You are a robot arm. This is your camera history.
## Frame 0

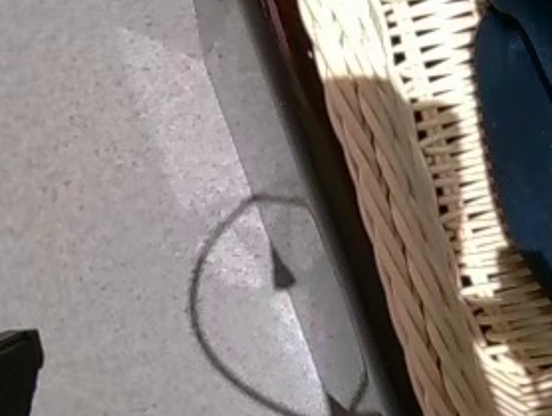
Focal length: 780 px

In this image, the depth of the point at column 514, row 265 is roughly twenty-seven centimetres.
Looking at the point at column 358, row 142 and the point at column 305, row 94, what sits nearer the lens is the point at column 358, row 142.
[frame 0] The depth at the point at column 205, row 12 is sixty centimetres.
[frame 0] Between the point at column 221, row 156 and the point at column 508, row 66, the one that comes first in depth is the point at column 508, row 66.
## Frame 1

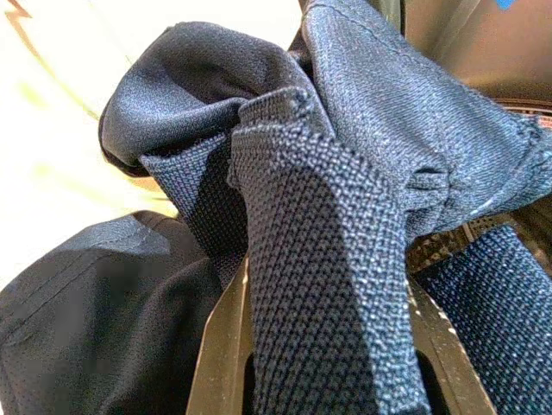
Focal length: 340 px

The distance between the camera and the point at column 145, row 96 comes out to ten centimetres.
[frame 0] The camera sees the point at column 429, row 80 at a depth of twenty-eight centimetres.
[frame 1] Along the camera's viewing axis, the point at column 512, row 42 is twenty-two centimetres out.
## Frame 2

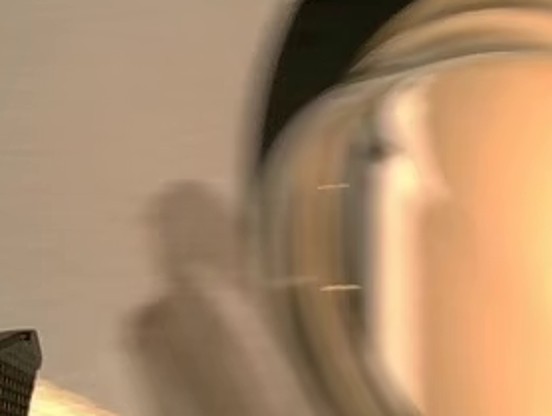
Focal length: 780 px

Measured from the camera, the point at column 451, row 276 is thirty-five centimetres away.
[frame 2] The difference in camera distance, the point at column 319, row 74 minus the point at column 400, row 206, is six centimetres.
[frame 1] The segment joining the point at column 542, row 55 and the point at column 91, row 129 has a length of thirty-two centimetres.
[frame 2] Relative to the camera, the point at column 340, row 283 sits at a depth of thirty-six centimetres.
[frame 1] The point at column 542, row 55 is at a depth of twenty-one centimetres.
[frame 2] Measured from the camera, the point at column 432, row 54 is thirty-seven centimetres away.
